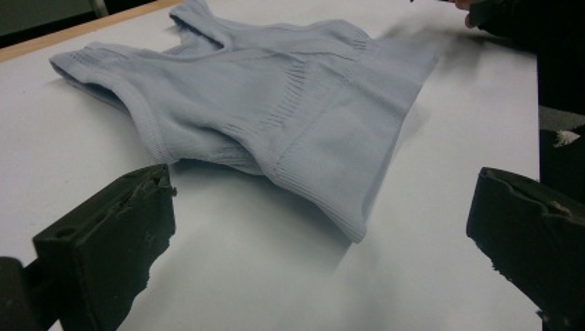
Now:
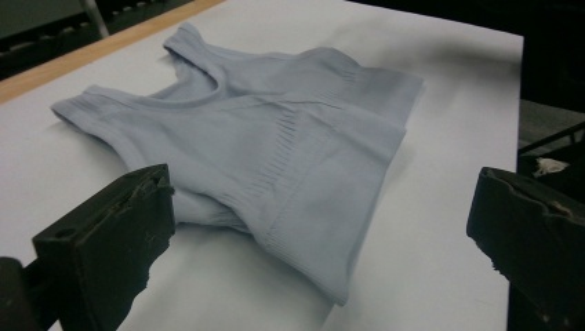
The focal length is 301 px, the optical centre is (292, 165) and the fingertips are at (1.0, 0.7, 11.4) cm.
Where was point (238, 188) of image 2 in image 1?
[244, 124]
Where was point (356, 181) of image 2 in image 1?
[371, 130]
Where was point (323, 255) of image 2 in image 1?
[338, 189]
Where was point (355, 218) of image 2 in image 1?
[370, 163]
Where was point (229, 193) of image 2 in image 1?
[235, 124]
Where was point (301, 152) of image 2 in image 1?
[312, 98]
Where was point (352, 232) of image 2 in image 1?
[367, 176]
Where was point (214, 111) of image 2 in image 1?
[220, 61]
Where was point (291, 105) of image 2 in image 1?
[302, 56]
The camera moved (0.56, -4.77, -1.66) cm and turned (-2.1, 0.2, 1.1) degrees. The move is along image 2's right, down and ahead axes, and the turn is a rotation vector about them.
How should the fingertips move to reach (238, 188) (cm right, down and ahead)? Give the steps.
In image 1: (244, 124)
Lens distortion: small
Without the rotation = (244, 124) rotated by (2.1, -0.2, -1.1) degrees = (242, 114)
Disparity in y = 114 - 188 = -74 px
Pixels from centre = 114 - 165 = -51 px
Depth = (focal length × move down - pixels from centre × move ahead) / disparity = (301 × (-4.77) - (-51) × (-1.66)) / (-74) = (-1435.77 - 84.66) / (-74) = -1520.43 / (-74) = 20.5 cm
Right of the camera = (x - centre x) × depth / focal length = (238 - 292) × 20.5 / 301 = -3.7 cm
Down from the camera = (y - centre y) × depth / focal length = (188 - 165) × 20.5 / 301 = 1.6 cm
From the fingertips = (right, down, depth) - fingertips = (-3.7, 1.6, 20.5) - (1.0, 0.7, 11.4) = (-4.7, 0.9, 9.1) cm
Would closing now pinch that exact spot? no
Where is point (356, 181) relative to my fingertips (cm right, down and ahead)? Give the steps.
In image 1: (371, 130)
Lens distortion: small
Without the rotation = (371, 130) rotated by (2.1, -0.2, -1.1) degrees = (369, 117)
Disparity in y = 117 - 181 = -64 px
Pixels from centre = 117 - 165 = -48 px
Depth = (focal length × move down - pixels from centre × move ahead) / disparity = (301 × (-4.77) - (-48) × (-1.66)) / (-64) = (-1435.77 - 79.68) / (-64) = -1515.45 / (-64) = 23.7 cm
Right of the camera = (x - centre x) × depth / focal length = (356 - 292) × 23.7 / 301 = 5.0 cm
Down from the camera = (y - centre y) × depth / focal length = (181 - 165) × 23.7 / 301 = 1.3 cm
From the fingertips = (right, down, depth) - fingertips = (5.0, 1.3, 23.7) - (1.0, 0.7, 11.4) = (4.0, 0.6, 12.3) cm
Would closing now pinch that exact spot? no
